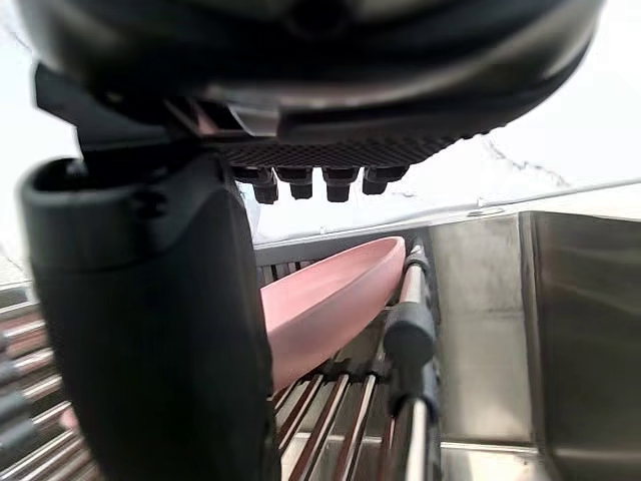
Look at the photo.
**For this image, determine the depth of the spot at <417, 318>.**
From the viewpoint of this photo, the spot at <417, 318> is 7.7 cm away.

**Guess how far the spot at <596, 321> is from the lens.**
In this image, the depth of the spot at <596, 321> is roughly 16.4 cm.

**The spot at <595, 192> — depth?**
The distance from the camera to the spot at <595, 192> is 32.1 cm.

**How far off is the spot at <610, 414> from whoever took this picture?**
Along the camera's viewing axis, the spot at <610, 414> is 16.7 cm out.

